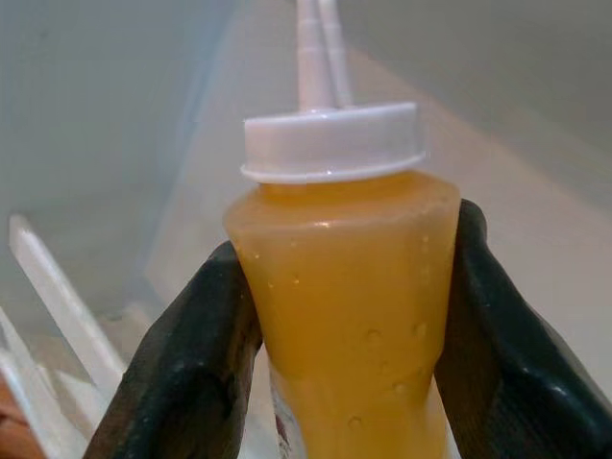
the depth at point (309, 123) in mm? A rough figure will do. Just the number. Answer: 62
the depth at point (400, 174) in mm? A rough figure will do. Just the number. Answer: 69
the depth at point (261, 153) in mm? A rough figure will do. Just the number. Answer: 68
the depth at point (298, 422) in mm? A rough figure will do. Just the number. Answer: 79
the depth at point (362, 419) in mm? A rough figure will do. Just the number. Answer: 73
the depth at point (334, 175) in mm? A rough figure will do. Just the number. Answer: 63
